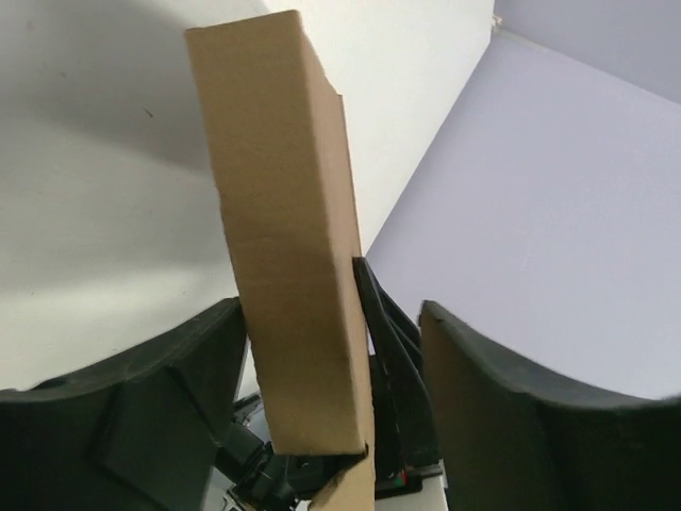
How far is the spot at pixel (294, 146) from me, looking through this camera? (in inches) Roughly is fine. The camera is 5 inches from the spot at pixel (294, 146).
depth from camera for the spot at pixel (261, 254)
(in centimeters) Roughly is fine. 12 centimeters from the camera.
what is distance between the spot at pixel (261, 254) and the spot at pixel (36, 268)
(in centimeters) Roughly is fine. It comes to 15 centimeters.
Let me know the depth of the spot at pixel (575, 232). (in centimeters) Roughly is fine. 71 centimeters from the camera.
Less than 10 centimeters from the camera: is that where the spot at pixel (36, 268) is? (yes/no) no
